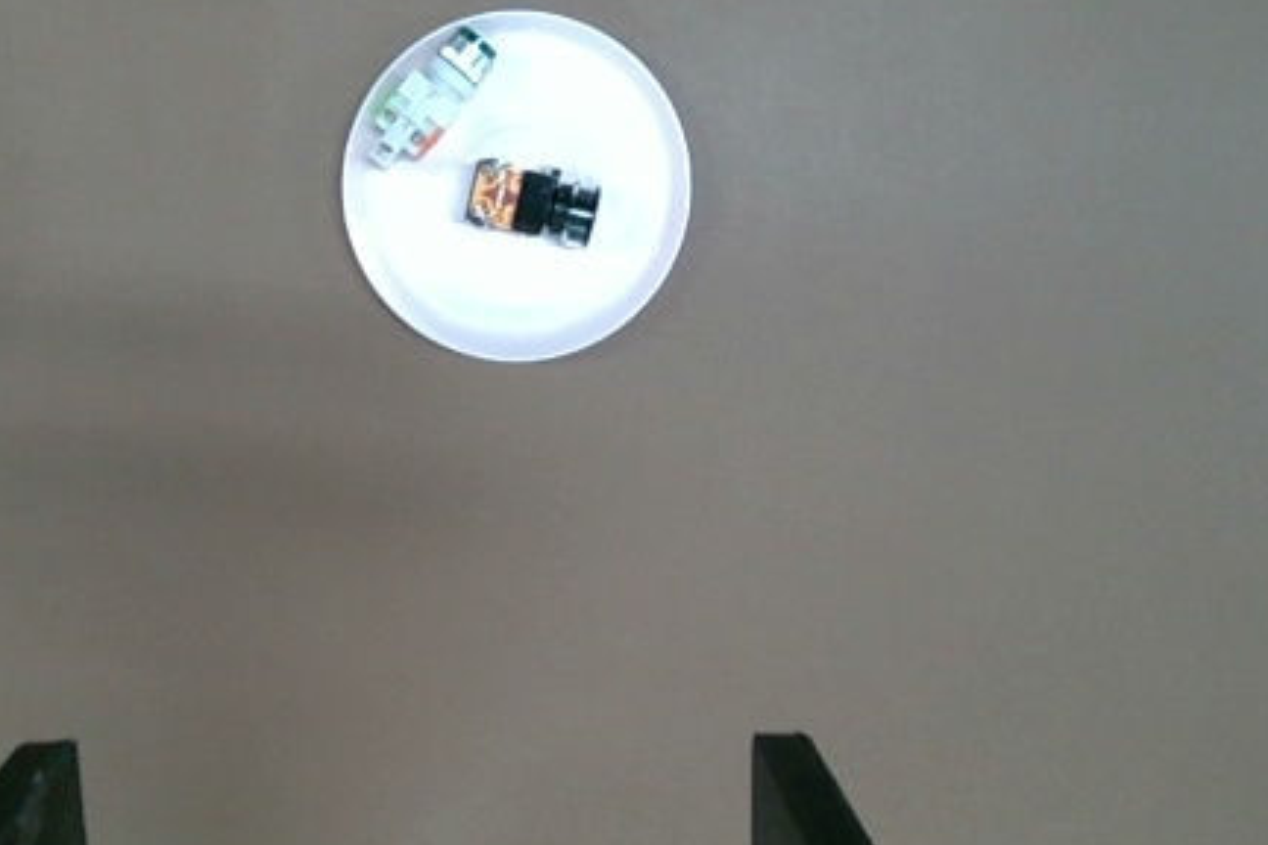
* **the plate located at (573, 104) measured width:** 0.185 meters
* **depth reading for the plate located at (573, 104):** 0.609 meters
